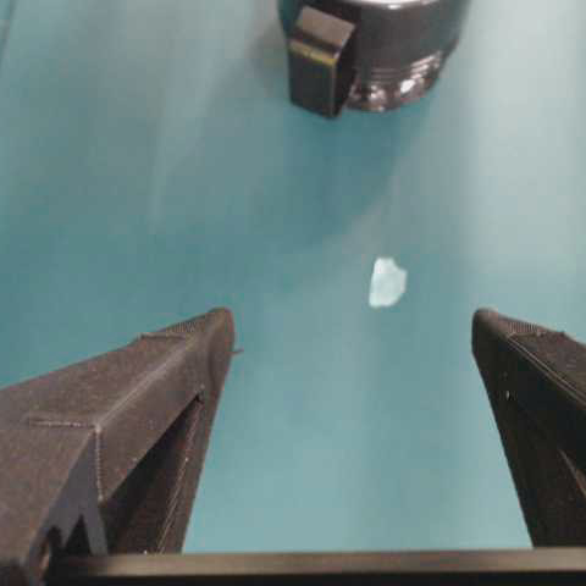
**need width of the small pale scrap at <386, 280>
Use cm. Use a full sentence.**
To grasp the small pale scrap at <386, 280>, the gripper must open about 1.3 centimeters.

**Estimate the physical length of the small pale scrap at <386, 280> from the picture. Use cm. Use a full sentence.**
The span of the small pale scrap at <386, 280> along its longest direction is 1.8 centimeters.

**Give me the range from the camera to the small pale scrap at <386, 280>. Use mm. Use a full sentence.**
The small pale scrap at <386, 280> appears at a camera distance of 275 millimeters.

